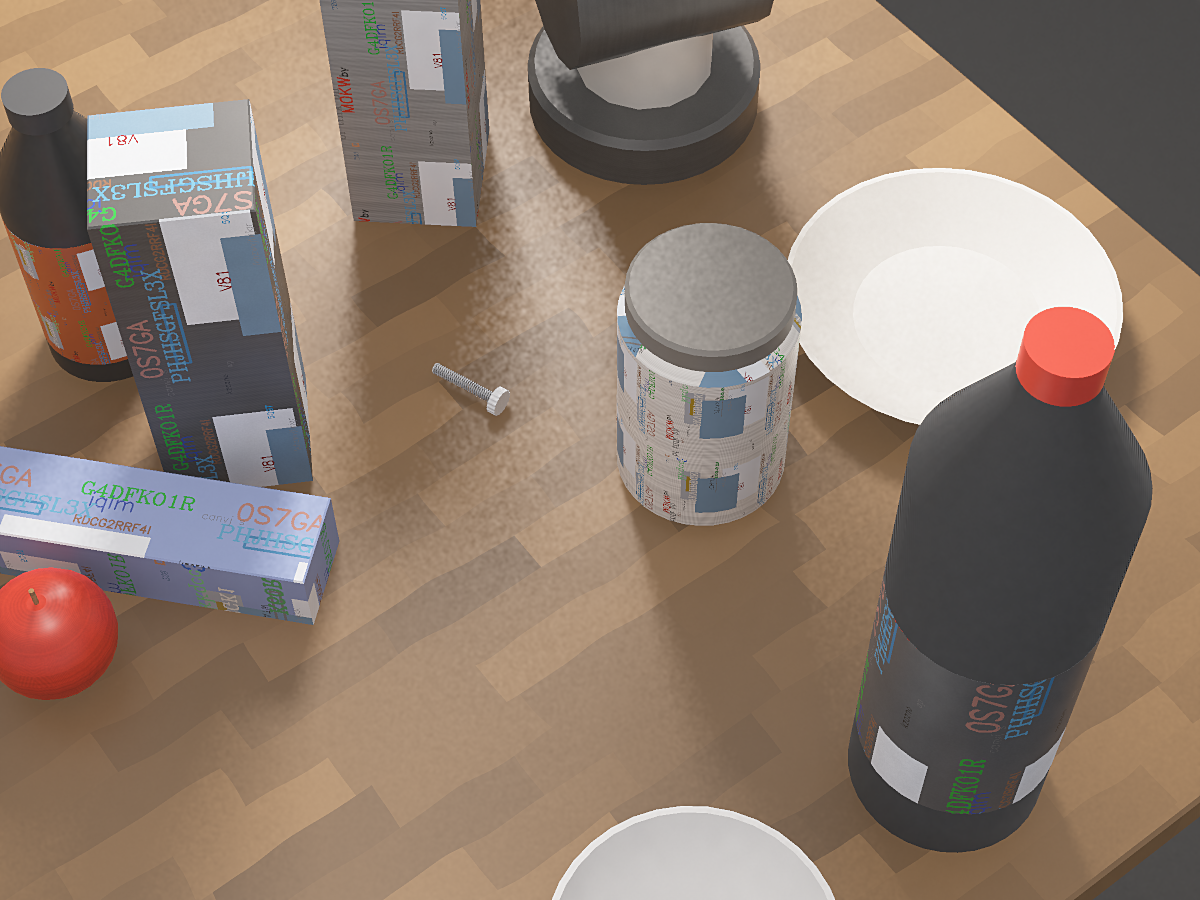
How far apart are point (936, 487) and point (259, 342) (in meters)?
0.345

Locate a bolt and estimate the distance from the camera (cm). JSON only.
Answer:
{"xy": [492, 398], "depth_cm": 103.9}

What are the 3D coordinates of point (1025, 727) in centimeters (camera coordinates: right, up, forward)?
(16.9, -11.0, 81.7)

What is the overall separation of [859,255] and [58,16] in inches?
19.57

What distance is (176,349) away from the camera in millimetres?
928

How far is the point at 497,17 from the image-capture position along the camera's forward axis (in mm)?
1215

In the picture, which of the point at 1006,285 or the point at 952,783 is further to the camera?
the point at 1006,285

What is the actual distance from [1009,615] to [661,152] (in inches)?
17.54

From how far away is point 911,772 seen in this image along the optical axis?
2.837ft

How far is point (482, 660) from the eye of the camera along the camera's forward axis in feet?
3.177

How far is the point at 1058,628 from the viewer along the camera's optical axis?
75.3 centimetres

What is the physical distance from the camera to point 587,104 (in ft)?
3.694

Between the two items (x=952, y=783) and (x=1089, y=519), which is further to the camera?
(x=952, y=783)

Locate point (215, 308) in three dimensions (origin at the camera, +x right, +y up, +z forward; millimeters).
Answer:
(-169, 62, 908)

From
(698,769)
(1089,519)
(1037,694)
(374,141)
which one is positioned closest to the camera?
(1089,519)

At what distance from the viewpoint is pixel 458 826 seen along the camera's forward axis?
92.0 cm

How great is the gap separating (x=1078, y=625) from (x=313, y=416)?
442 millimetres

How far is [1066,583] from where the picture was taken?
72.5 centimetres
